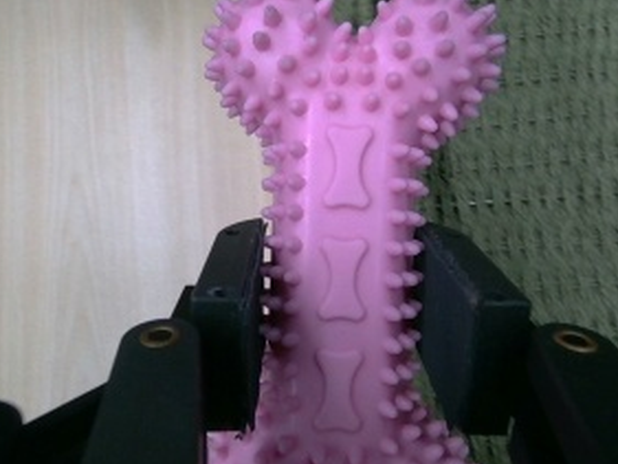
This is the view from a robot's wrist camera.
Input: Given the point at column 293, row 14 and the point at column 23, row 207, return the one farther from the camera.
Output: That would be the point at column 23, row 207.
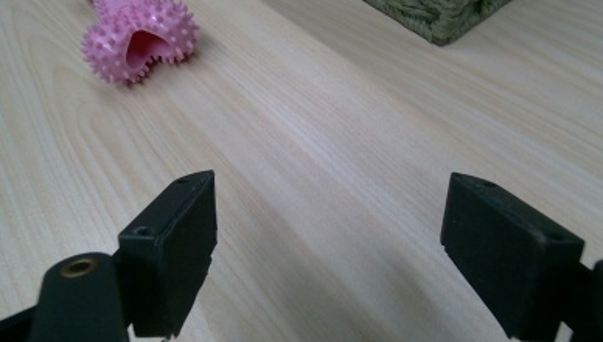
Input: Given the point at column 8, row 16 and the point at column 14, row 230, return the one farther from the camera.
Output: That would be the point at column 8, row 16.
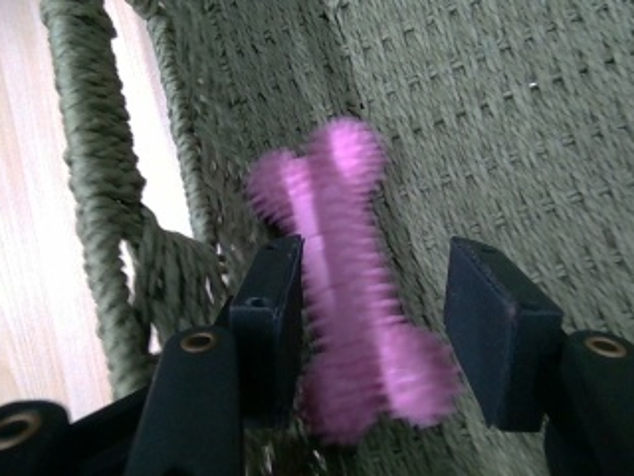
Input: Given the point at column 438, row 280 and the point at column 167, row 316, return the one farther from the camera.
Output: That would be the point at column 438, row 280.
